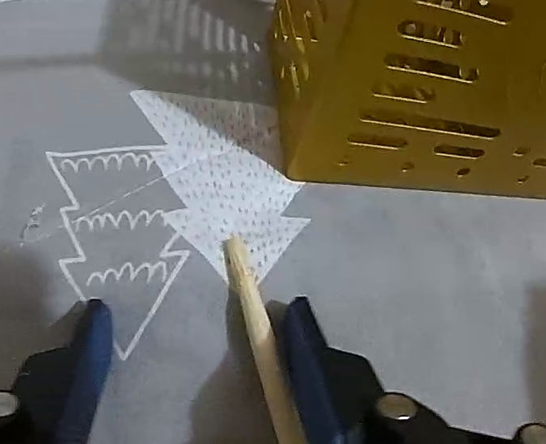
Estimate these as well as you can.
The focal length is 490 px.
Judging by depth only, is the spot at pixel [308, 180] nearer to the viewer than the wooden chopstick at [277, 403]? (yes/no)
No

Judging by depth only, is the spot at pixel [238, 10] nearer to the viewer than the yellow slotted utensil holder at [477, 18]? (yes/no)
No

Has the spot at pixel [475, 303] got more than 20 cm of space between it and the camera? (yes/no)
No

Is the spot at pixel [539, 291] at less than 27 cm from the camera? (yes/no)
Yes

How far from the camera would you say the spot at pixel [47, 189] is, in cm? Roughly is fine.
Depth: 13 cm.

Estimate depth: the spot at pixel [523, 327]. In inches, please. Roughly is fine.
Close to 6 in.

